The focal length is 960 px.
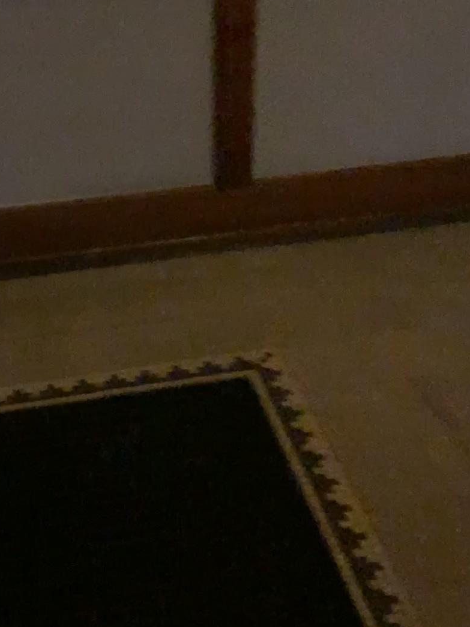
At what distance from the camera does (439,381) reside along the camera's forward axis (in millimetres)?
2409

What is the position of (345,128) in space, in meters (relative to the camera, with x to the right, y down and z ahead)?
(0.33, -0.55, 2.87)

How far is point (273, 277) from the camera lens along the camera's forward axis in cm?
281

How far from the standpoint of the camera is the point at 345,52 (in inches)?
108

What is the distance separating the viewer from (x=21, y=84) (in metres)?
2.54

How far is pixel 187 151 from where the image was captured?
2.78 m

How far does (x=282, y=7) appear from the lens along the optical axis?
2.61 meters

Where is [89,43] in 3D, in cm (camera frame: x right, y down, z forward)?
(-39, -73, 253)

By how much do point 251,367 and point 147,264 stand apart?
1.92 feet

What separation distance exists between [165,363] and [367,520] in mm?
689

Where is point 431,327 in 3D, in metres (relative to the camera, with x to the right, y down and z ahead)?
(0.52, 0.03, 2.61)

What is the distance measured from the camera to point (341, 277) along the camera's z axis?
2810 mm

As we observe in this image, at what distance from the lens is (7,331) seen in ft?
8.40

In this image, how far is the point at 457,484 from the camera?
2.11 meters
